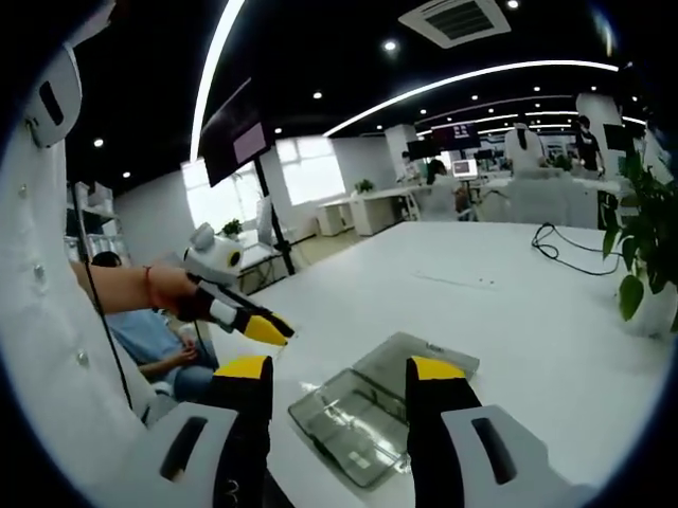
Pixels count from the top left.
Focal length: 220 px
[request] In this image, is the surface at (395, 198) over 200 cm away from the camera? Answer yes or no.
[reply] yes
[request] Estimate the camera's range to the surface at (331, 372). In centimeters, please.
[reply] 36.7 cm
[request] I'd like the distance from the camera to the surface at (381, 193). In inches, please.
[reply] 159.8 in
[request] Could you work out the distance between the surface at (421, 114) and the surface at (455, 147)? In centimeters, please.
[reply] 359.2 cm
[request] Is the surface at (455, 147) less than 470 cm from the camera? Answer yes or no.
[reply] yes
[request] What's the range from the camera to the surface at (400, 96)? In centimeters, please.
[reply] 333.8 cm
